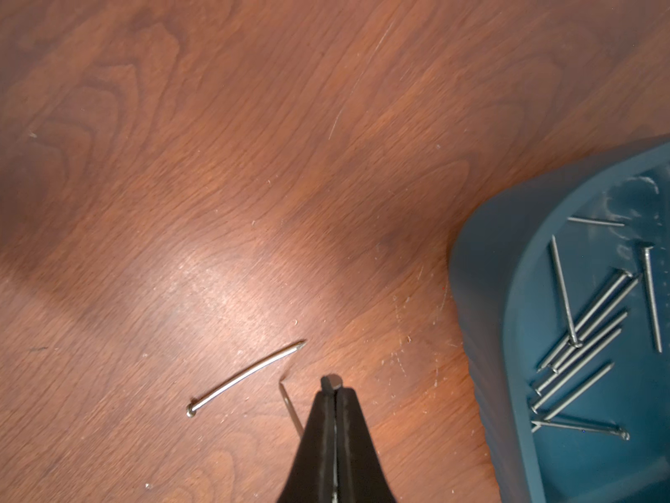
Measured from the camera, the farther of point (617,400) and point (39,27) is point (617,400).
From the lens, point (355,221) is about 13.4 centimeters away.
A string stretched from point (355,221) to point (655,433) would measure 23.9 centimeters.
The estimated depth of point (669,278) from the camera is 15.4 centimeters.
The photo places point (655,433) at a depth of 18.0 centimeters.
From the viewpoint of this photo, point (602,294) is 15.2 centimeters away.
